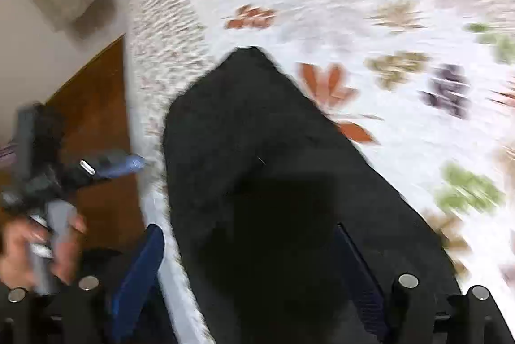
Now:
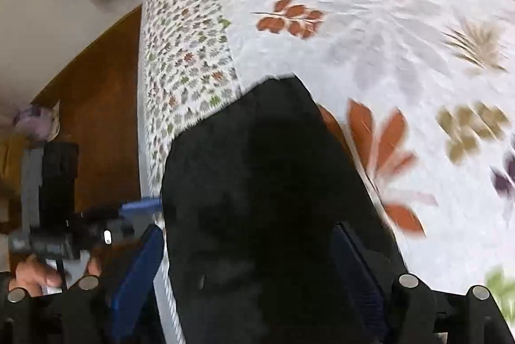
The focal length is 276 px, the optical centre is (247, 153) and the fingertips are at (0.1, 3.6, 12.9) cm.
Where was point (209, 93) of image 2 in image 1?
[193, 75]
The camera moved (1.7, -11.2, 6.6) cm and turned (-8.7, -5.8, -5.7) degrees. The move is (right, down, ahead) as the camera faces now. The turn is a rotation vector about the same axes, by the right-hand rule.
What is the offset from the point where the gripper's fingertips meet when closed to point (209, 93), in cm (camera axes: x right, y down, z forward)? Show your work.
Same point in image 1: (193, 75)
Lens distortion: small
Without the rotation = (193, 75) rotated by (8.7, 5.8, 5.7) degrees = (230, 25)
Disparity in y = 25 - 93 = -68 px
Pixels from centre = 25 - 153 = -128 px
Depth = (focal length * move down - pixels from centre * move ahead) / disparity = (276 * (-11.2) - (-128) * 6.6) / (-68) = (-3091.2 - (-844.8)) / (-68) = -2246.4 / (-68) = 33.0 cm
Right of the camera ~ -4.6 cm
Down from the camera ~ -7.3 cm
Offset = (right, down, depth) - fingertips = (-4.6, -7.3, 33.0) - (0.1, 3.6, 12.9) = (-4.7, -10.9, 20.1) cm
Between the fingers? no
